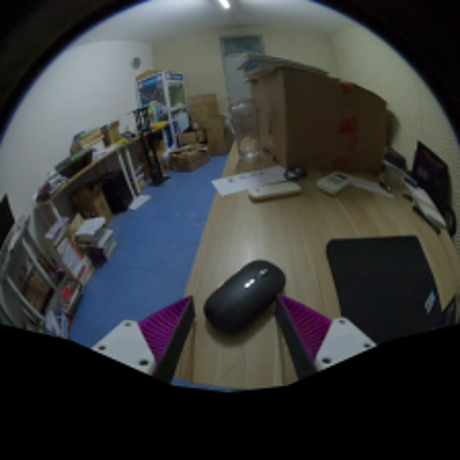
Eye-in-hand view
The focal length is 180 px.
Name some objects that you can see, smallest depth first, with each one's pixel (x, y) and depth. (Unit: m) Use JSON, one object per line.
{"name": "black computer mouse", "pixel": [233, 307], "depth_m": 0.163}
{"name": "large brown cardboard box", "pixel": [307, 120], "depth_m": 0.375}
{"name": "white remote control", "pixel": [333, 183], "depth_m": 0.376}
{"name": "white remote control", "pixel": [286, 187], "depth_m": 0.377}
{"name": "white paper sheet", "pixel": [356, 181], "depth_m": 0.415}
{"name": "white paper sheet", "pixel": [237, 183], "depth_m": 0.439}
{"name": "clear glass pitcher", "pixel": [243, 113], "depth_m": 0.454}
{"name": "white paper sheet", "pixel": [89, 226], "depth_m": 1.155}
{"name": "large brown cardboard box", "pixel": [89, 200], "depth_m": 1.461}
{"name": "small cardboard box", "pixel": [109, 134], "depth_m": 1.651}
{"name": "small cardboard box", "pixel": [183, 159], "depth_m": 2.465}
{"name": "large brown cardboard box", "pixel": [202, 109], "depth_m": 2.612}
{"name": "large brown cardboard box", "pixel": [220, 138], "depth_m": 2.817}
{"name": "small cardboard box", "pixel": [198, 136], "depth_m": 2.823}

